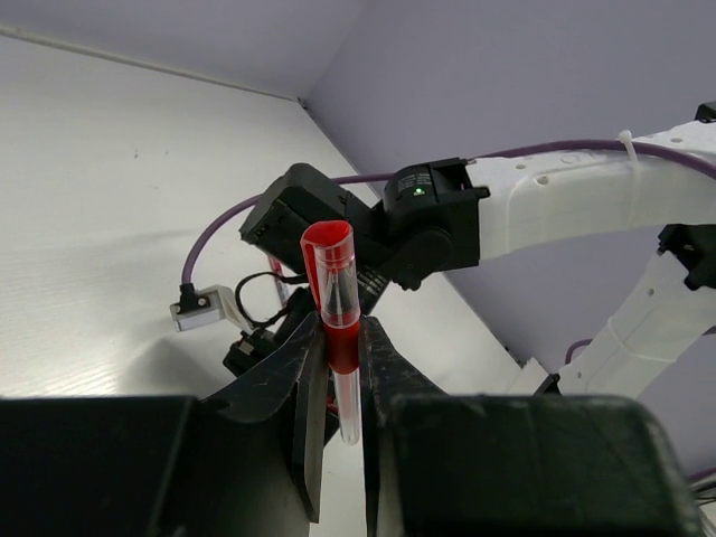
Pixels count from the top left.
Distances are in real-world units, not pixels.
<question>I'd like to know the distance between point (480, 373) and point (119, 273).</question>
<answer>The Euclidean distance from point (480, 373) to point (119, 273) measures 51.3 centimetres.</answer>
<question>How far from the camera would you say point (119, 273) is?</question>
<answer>Measured from the camera, point (119, 273) is 39.4 centimetres away.</answer>
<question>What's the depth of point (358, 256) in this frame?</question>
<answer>From the lens, point (358, 256) is about 30.9 centimetres away.</answer>
